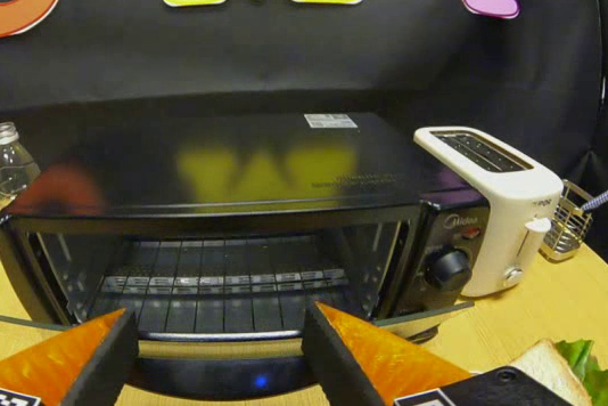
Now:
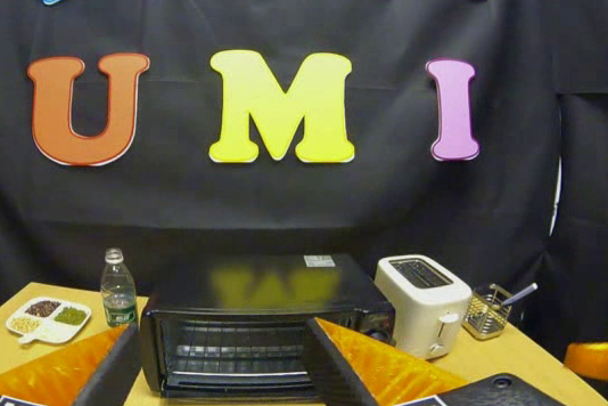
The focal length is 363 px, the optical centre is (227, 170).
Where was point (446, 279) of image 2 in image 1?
[520, 162]
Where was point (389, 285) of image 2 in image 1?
[446, 163]
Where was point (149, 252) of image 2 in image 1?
[92, 141]
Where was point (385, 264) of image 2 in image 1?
[425, 135]
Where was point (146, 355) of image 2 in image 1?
[31, 296]
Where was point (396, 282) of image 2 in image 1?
[452, 161]
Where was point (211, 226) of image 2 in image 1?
[170, 96]
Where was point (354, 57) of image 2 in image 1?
out of view
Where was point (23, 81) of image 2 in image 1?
out of view
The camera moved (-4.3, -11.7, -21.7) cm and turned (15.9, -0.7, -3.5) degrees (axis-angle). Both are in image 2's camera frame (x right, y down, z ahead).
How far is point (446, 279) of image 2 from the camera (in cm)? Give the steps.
Same point in image 1: (520, 162)
Lens distortion: too large to triangulate
Depth by eye ≈ 50.3 cm
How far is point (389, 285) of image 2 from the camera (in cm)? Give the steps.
Same point in image 1: (446, 163)
Lens distortion: too large to triangulate
Depth by eye ≈ 53.9 cm
